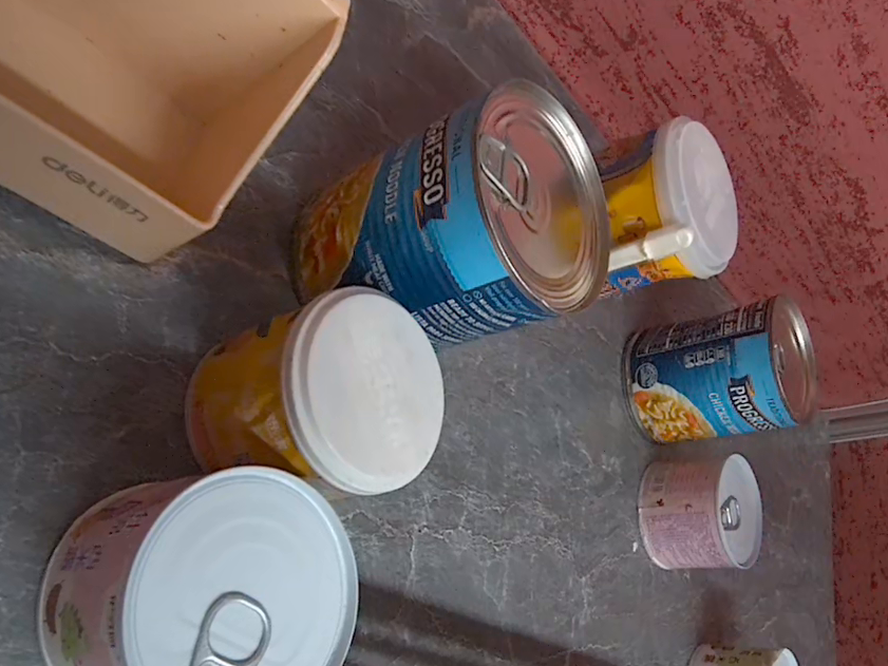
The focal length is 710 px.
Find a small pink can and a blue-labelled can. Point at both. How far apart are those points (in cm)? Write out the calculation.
Small pink can: pixel (700, 498), depth ≈ 48.8 cm
Blue-labelled can: pixel (721, 375), depth ≈ 47.8 cm
Gap across the image ≈ 8.0 cm
Depth gap = 48.8 - 47.8 = 1.0 cm
Total distance = √(gap across the image² + depth gap²) = √(8.0² + 1.0²) = 8.1 cm
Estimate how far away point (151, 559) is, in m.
0.190
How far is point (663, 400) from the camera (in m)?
0.508
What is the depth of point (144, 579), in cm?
18.9
